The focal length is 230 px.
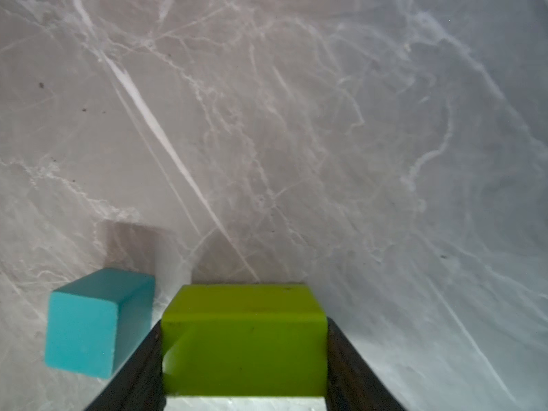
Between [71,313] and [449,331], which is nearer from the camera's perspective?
[71,313]

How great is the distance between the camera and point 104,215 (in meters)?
0.11

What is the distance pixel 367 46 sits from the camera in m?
0.11

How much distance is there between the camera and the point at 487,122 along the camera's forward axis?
11.6 centimetres

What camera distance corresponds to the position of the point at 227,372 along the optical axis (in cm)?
8.3

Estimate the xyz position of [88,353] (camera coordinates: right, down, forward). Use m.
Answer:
(-0.073, 0.055, 0.084)

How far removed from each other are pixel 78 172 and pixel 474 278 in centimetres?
20.0

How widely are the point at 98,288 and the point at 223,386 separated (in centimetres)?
6.4

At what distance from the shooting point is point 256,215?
114 millimetres

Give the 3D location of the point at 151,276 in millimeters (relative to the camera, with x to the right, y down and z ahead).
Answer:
(-63, 34, 113)

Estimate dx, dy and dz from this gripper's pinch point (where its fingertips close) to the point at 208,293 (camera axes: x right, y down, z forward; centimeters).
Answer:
(-1.6, -1.2, 0.6)

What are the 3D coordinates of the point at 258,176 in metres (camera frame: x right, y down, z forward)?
(-0.008, -0.013, 0.114)

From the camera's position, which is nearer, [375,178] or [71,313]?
[71,313]

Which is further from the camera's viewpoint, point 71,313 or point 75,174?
point 75,174

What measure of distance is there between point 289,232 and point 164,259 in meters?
0.07

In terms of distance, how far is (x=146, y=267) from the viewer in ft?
0.37

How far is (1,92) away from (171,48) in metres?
0.10

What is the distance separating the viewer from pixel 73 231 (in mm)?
112

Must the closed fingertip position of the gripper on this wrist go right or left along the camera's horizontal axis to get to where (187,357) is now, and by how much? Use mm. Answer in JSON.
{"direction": "left", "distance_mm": 18}

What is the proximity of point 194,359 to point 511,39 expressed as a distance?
0.600 ft

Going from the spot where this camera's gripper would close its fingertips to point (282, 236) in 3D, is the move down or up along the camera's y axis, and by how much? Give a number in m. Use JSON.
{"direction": "up", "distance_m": 0.034}

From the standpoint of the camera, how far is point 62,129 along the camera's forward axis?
4.31 inches

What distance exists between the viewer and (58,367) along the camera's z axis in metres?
0.08

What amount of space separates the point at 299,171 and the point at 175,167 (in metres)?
0.06

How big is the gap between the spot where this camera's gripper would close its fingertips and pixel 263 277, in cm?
2.7
